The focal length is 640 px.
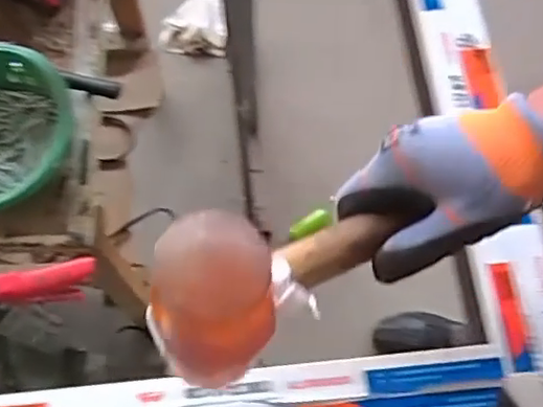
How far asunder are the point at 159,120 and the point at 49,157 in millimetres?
696

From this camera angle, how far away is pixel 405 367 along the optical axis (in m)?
0.455

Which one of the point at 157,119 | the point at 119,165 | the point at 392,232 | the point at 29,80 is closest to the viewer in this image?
the point at 392,232

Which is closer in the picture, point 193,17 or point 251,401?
point 251,401

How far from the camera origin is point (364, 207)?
1.300ft

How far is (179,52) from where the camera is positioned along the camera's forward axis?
160.3 cm

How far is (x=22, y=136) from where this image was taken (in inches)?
32.56

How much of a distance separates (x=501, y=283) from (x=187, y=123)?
109.1 cm

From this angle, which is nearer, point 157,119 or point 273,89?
point 157,119

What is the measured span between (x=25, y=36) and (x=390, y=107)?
1138mm

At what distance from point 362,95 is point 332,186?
443 millimetres

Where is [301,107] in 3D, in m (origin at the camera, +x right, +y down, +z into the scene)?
(0.083, -0.264, 1.771)

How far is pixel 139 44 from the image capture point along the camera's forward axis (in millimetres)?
1291

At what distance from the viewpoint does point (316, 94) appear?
5.823 feet

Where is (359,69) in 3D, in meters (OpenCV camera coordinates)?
(0.241, -0.369, 1.788)

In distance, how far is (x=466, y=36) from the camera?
0.551 m

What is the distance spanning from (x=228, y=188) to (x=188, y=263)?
1.076 meters

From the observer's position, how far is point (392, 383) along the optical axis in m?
0.453

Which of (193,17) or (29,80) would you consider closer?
(29,80)

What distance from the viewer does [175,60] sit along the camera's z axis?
5.117 ft

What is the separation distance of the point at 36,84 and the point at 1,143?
0.301 feet

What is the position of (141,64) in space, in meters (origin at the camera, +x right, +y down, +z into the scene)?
(-0.260, -0.280, 1.278)

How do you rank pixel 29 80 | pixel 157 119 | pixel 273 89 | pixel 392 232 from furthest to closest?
pixel 273 89 → pixel 157 119 → pixel 29 80 → pixel 392 232
